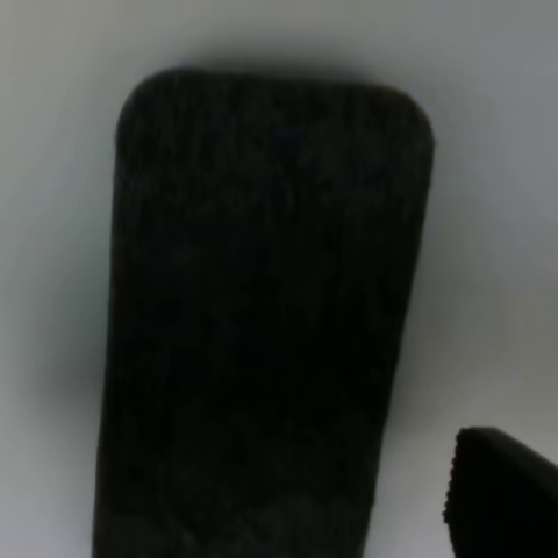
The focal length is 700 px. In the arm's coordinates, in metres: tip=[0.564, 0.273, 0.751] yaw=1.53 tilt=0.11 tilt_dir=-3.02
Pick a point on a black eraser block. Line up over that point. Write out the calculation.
Black eraser block: at (263, 314)
Where the gripper would land: (211, 449)
Error right in the picture ≈ 0.009 m
Error up in the picture ≈ 0.025 m
Picture right, in the arm's axes = (cos(yaw), sin(yaw)) = (cos(1.53), sin(1.53)) = (0.041, 0.999)
Picture up, in the arm's axes = (-sin(yaw), cos(yaw)) = (-0.999, 0.041)
Move = error right * picture right + error up * picture up = 0.009 * (0.041, 0.999) + 0.025 * (-0.999, 0.041) = (-0.025, 0.010) m
Target = tip + move = (0.564, 0.273) + (-0.025, 0.010) = (0.539, 0.283) m
Distance to move = sqrt((-0.025)^2 + 0.010^2) = 0.027 m
Lined up before moving (within 0.02 m)? 0.027 >= 0.02, so no
